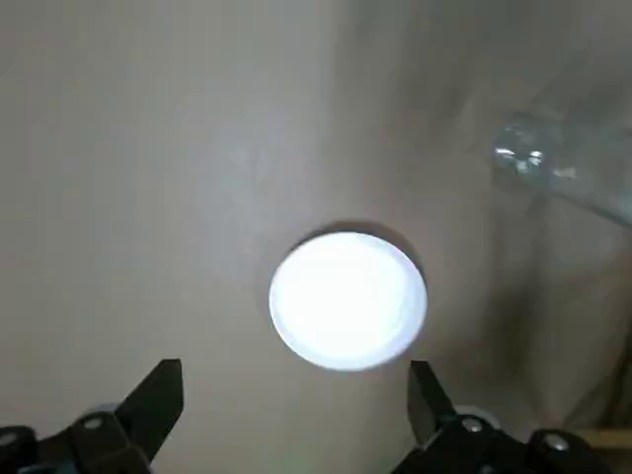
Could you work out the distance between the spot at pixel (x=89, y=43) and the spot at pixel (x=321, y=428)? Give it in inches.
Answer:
approximately 21.8 in
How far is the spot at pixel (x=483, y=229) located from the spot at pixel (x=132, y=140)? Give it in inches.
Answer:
approximately 15.9 in
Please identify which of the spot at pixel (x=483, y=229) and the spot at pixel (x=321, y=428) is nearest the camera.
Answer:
the spot at pixel (x=483, y=229)
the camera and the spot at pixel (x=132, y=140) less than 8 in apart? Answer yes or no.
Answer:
no
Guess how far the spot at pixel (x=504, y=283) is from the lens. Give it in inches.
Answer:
approximately 18.2 in
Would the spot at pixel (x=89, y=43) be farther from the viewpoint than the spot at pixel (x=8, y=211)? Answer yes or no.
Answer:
no
